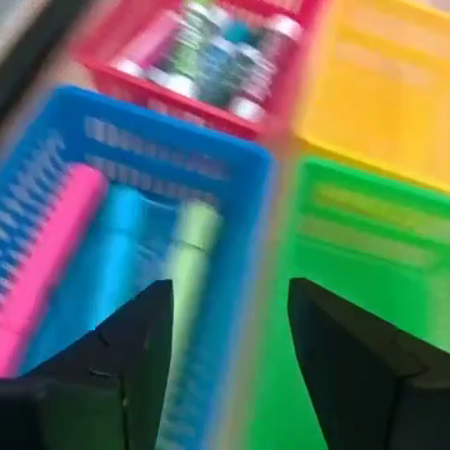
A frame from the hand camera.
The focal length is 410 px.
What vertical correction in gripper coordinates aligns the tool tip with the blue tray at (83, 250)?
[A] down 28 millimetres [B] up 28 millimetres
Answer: [A] down 28 millimetres
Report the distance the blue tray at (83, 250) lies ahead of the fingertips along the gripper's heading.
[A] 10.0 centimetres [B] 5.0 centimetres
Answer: [A] 10.0 centimetres
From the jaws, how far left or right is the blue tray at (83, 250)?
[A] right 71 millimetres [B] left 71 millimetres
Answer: [B] left 71 millimetres
